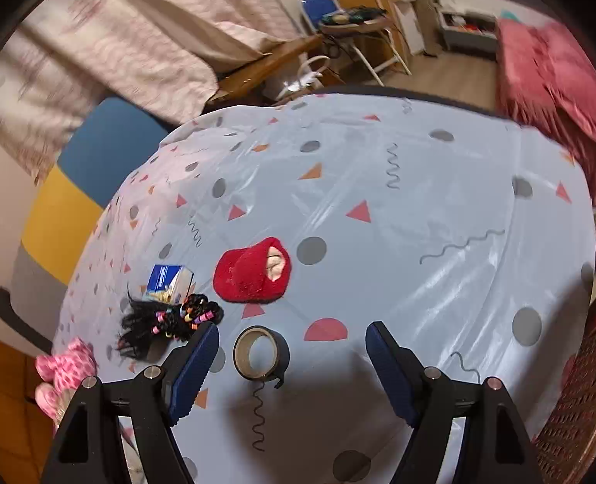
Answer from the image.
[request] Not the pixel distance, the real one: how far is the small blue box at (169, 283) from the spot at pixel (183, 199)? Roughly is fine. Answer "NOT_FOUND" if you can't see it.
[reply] approximately 16 centimeters
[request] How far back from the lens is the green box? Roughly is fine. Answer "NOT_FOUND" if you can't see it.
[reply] NOT_FOUND
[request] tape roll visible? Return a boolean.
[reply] true
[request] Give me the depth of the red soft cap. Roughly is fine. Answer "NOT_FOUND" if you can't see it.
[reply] approximately 20 centimeters
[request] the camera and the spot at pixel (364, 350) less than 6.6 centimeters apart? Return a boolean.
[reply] false
